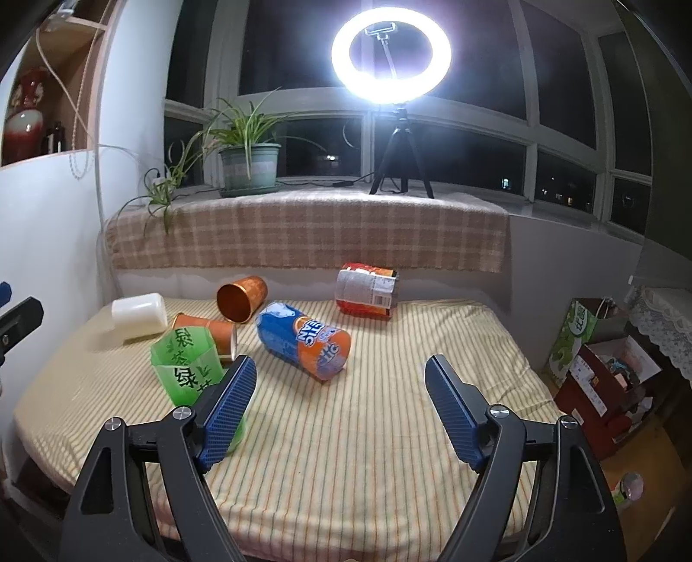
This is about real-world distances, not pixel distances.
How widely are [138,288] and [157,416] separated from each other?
0.448 meters

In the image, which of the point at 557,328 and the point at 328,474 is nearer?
the point at 328,474

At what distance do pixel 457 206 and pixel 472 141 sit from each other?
92.5 centimetres

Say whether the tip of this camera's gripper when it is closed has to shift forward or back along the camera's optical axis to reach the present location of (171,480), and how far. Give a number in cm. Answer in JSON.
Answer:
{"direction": "back", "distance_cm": 8.6}

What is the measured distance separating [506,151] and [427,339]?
49.11 inches

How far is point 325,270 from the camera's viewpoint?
498mm

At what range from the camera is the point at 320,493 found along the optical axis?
6.98 inches

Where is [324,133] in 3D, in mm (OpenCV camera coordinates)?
(-75, -699, 1067)

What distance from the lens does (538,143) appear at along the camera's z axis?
0.953 meters

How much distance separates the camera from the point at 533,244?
458 millimetres

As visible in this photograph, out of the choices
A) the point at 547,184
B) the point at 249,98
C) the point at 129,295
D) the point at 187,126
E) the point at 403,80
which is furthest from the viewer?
the point at 547,184

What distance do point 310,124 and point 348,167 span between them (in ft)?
0.914

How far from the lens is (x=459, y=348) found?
1.169ft

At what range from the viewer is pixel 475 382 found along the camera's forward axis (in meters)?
0.286

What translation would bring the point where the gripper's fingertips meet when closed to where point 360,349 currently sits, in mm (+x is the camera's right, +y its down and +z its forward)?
(26, 51, 242)

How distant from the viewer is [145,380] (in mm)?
279

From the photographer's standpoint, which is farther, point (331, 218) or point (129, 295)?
point (129, 295)

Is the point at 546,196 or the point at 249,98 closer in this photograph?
the point at 249,98

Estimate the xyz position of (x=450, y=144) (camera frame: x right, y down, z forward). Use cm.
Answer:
(52.2, -68.0, 105.8)

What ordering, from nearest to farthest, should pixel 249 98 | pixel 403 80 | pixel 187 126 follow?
pixel 403 80
pixel 187 126
pixel 249 98

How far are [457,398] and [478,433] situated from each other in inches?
0.67

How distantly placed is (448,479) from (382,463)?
65mm

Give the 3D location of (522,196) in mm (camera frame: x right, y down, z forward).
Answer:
(957, -481, 1108)

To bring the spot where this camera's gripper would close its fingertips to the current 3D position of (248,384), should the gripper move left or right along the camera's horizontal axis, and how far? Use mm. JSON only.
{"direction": "left", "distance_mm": 40}

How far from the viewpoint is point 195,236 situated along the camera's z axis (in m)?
0.474

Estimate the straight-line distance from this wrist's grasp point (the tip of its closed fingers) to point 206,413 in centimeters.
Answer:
7.3

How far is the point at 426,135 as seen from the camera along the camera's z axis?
3.425ft
